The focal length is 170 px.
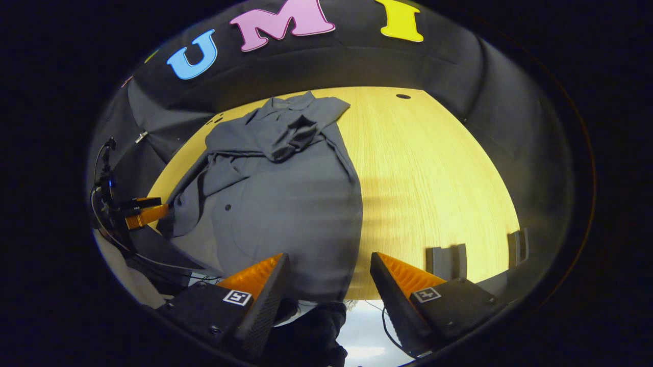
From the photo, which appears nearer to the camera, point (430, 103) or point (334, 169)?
point (334, 169)

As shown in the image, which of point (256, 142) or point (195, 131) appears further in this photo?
point (195, 131)

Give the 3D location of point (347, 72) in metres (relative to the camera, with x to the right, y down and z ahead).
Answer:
(0.082, -0.523, 0.492)

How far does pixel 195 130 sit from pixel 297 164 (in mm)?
815

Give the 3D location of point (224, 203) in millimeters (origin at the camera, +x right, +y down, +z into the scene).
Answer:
(-186, 31, 253)

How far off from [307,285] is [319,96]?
0.656 metres

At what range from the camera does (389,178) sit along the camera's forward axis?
0.805 feet

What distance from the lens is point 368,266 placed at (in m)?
0.167

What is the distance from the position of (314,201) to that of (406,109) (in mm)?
417

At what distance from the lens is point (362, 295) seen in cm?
14.5

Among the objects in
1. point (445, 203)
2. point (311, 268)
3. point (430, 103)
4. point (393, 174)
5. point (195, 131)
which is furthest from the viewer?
point (195, 131)

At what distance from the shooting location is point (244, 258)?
0.186 meters

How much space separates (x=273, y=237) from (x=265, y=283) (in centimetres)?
12.2

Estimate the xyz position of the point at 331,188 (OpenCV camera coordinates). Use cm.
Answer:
(0.6, 0.2, 24.3)

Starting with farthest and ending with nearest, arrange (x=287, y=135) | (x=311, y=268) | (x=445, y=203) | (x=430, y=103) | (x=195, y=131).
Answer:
1. (x=195, y=131)
2. (x=430, y=103)
3. (x=287, y=135)
4. (x=445, y=203)
5. (x=311, y=268)

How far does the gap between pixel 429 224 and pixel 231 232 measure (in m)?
0.289

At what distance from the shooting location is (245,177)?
28.1 cm

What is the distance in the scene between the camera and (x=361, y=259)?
6.88 inches

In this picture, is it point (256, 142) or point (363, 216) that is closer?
point (363, 216)

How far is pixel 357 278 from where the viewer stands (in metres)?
0.160

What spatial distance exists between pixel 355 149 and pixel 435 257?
0.811 ft

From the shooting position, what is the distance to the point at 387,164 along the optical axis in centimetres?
26.6

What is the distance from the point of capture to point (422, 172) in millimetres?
242
